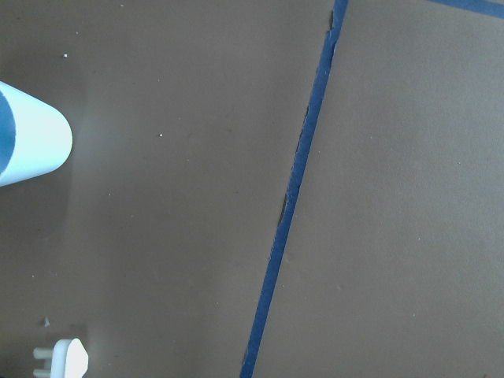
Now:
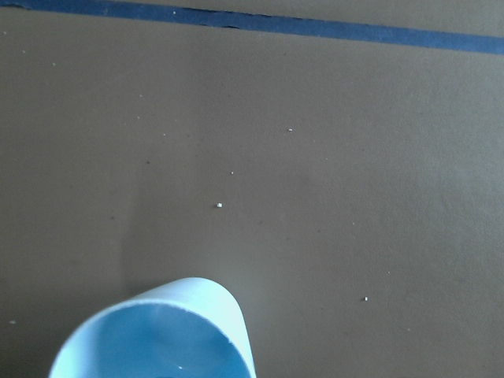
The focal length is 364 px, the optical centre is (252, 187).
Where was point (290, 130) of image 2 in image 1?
[121, 6]
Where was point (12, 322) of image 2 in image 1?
out of view
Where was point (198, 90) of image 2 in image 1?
out of view
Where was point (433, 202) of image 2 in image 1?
[217, 72]
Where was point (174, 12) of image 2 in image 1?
out of view
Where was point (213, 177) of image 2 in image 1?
[63, 35]
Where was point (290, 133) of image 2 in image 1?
[121, 8]
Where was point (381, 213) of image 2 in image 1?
[179, 75]
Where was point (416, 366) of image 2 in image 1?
[190, 187]
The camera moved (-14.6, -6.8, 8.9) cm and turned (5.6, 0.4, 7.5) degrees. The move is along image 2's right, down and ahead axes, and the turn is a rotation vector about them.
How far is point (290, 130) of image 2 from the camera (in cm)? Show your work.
In image 1: (121, 6)
Lens distortion: small
With the camera's turn undone = (121, 6) rotated by (-5.6, -0.4, -7.5) degrees = (104, 66)
Parallax in x = 104 - 290 = -186 px
Pixels from centre = 104 - 252 = -148 px
Depth = (focal length * move right - pixels from centre * move ahead) / parallax = (364 * (-14.6) - (-148) * 8.9) / (-186) = (-5314.4 - (-1317.2)) / (-186) = -3997.2 / (-186) = 21.5 cm
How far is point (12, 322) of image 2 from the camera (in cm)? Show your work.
In image 1: out of view, so can't triangulate
Depth by eye ~ 21.7 cm
